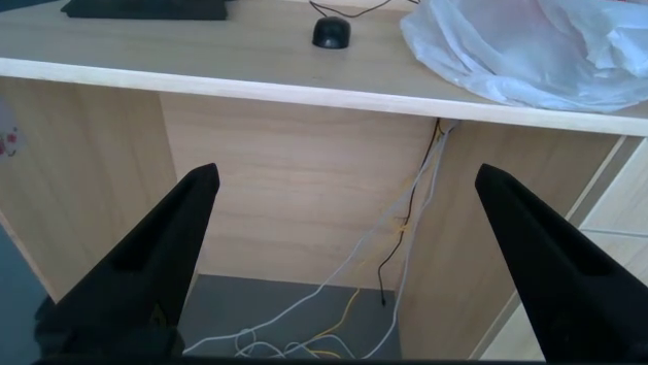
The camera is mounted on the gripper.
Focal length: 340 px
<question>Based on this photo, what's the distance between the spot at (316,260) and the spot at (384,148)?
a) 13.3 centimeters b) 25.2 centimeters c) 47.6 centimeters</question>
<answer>c) 47.6 centimeters</answer>
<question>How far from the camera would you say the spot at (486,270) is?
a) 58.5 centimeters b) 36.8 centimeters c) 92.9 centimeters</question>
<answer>a) 58.5 centimeters</answer>
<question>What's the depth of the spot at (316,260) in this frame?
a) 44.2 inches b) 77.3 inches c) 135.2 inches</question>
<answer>a) 44.2 inches</answer>
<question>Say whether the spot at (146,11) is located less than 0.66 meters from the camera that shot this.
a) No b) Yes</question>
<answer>b) Yes</answer>
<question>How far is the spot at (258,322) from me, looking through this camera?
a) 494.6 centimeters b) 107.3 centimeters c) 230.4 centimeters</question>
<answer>b) 107.3 centimeters</answer>
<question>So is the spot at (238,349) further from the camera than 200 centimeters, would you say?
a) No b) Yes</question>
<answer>a) No</answer>
